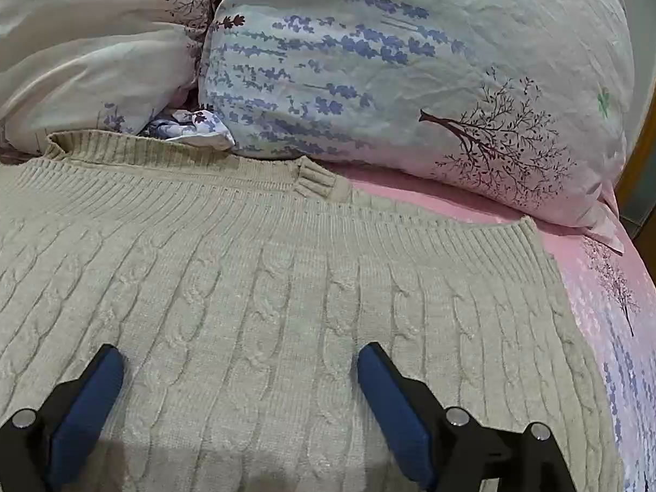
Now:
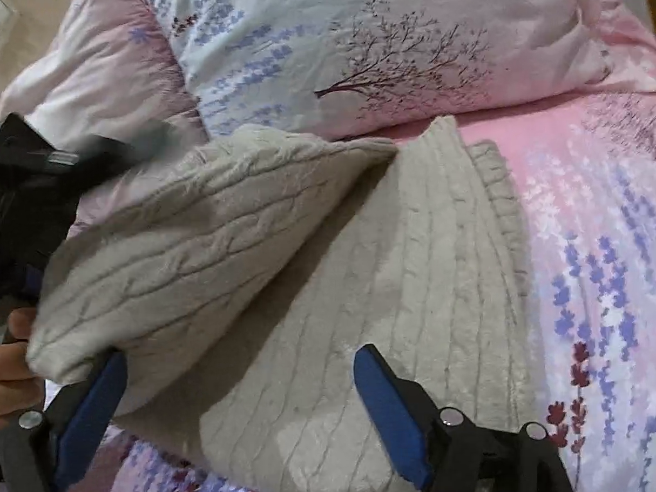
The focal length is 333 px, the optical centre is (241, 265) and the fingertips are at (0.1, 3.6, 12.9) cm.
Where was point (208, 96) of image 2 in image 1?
[262, 26]
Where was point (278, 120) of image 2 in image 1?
[356, 113]
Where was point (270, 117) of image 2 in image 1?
[347, 103]
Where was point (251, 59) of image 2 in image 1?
[374, 26]
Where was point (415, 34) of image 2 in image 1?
[539, 131]
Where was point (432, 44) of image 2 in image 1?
[543, 148]
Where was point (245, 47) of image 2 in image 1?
[378, 10]
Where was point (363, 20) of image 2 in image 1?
[514, 88]
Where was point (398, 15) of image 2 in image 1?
[539, 108]
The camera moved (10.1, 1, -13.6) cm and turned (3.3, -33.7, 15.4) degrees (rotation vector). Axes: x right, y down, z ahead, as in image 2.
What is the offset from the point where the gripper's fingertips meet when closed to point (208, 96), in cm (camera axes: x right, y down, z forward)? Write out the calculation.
Same point in image 1: (262, 26)
Lens distortion: noticeable, but triangulation still works here
With the camera's turn undone = (262, 26) rotated by (-3.3, 33.7, -15.4) degrees = (405, -8)
Disparity in x = 405 - 208 = 197 px
Pixels from centre = 405 - 241 = 164 px
Depth = (focal length * move right - pixels from centre * move ahead) / disparity = (333 * 10.1 - 164 * (-13.6)) / 197 = (3363.3 - (-2230.4)) / 197 = 5593.7 / 197 = 28.4 cm
Right of the camera: about -3.1 cm
Down from the camera: about -16.0 cm
Offset = (right, down, depth) - fingertips = (-3.1, -16.0, 28.4) - (0.1, 3.6, 12.9) = (-3.2, -19.6, 15.5) cm
Between the fingers? no
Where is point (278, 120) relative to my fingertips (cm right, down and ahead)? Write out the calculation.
Same point in image 1: (356, 113)
Lens distortion: noticeable, but triangulation still works here
With the camera's turn undone = (356, 113) rotated by (-3.3, 33.7, -15.4) degrees = (583, 3)
Disparity in x = 583 - 278 = 305 px
Pixels from centre = 583 - 241 = 342 px
Depth = (focal length * move right - pixels from centre * move ahead) / disparity = (333 * 10.1 - 342 * (-13.6)) / 305 = (3363.3 - (-4651.2)) / 305 = 8014.5 / 305 = 26.3 cm
Right of the camera: about 3.2 cm
Down from the camera: about -12.4 cm
Offset = (right, down, depth) - fingertips = (3.2, -12.4, 26.3) - (0.1, 3.6, 12.9) = (3.1, -16.0, 13.4) cm
Between the fingers? no
